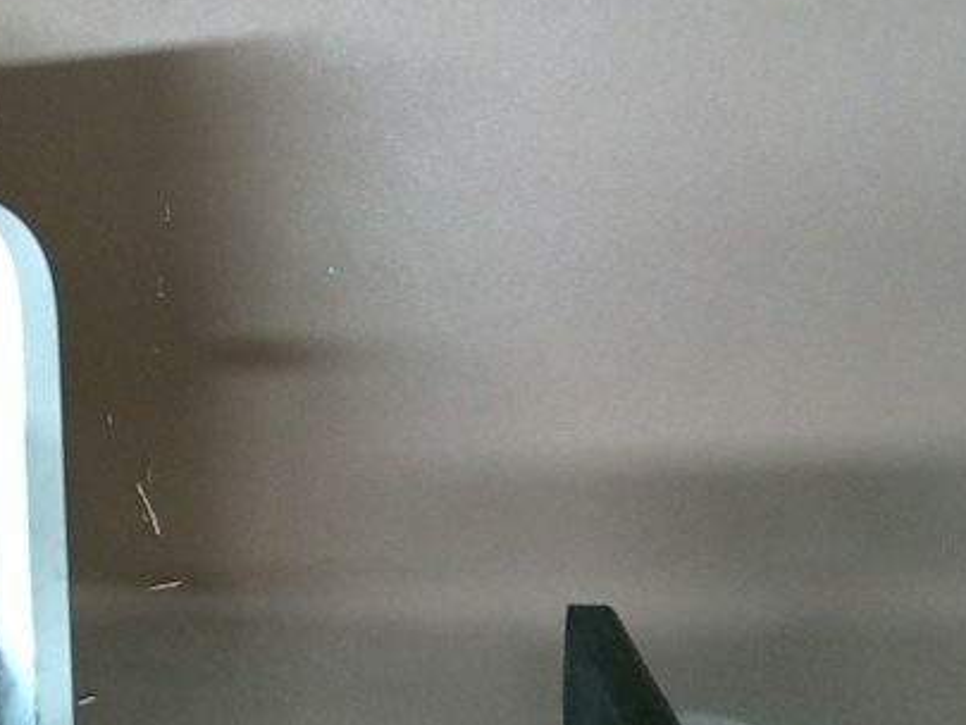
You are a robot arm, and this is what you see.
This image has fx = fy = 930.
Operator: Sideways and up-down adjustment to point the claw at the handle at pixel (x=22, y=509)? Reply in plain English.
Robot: Needs 38 millimetres to the left and 31 millimetres up to point at the handle at pixel (x=22, y=509).
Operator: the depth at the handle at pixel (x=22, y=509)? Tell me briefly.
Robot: Close to 134 millimetres.
